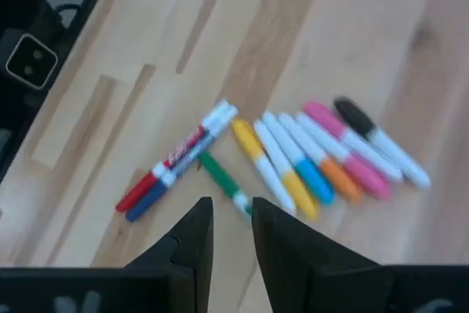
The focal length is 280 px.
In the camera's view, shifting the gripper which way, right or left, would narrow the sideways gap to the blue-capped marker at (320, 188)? Right
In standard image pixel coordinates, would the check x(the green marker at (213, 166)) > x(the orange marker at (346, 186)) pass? No
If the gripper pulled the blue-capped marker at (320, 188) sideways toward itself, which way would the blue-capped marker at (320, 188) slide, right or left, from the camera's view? Left
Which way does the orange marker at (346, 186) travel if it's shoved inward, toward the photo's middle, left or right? Left
